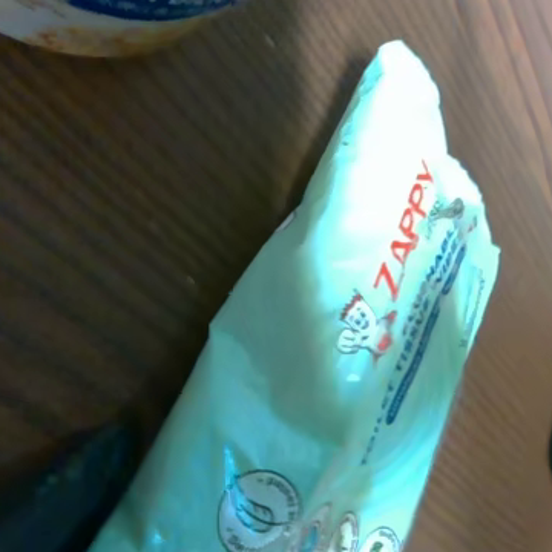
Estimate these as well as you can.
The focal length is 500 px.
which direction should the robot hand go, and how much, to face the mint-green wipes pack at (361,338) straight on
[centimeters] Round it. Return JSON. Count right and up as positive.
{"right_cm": 1, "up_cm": 2}
